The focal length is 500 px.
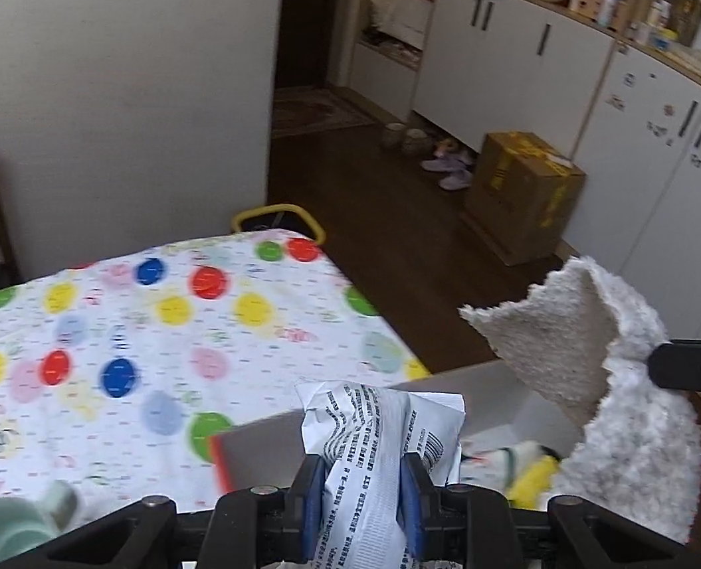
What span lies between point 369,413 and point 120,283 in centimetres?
44.6

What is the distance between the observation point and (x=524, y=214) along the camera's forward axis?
1.718 meters

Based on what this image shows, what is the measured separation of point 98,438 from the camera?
1.223 feet

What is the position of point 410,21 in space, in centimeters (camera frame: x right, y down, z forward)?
(31.0, -142.1, 239.5)

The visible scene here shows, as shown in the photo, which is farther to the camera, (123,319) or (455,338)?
(455,338)

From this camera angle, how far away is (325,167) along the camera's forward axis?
223.3 cm

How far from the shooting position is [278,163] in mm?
2205

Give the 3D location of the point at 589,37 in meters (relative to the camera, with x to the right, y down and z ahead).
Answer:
(0.872, -0.955, 1.549)

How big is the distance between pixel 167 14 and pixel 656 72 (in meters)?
1.506

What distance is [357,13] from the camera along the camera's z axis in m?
2.605

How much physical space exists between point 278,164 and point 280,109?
61.8 centimetres

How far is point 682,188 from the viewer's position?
1.406 meters

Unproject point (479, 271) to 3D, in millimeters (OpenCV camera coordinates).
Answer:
(477, -53, 1816)

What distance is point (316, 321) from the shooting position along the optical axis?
514mm

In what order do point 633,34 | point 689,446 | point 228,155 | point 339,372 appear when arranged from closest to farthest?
point 689,446
point 339,372
point 228,155
point 633,34

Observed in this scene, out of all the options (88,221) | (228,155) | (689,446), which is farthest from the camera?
(228,155)

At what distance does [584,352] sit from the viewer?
21.8 cm

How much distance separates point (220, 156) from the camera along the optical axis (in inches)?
50.12

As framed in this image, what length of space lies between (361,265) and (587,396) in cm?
152.0

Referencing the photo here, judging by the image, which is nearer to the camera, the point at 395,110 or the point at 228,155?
the point at 228,155

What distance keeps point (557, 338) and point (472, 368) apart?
134mm

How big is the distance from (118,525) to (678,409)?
0.665 feet

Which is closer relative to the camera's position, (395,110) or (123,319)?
(123,319)
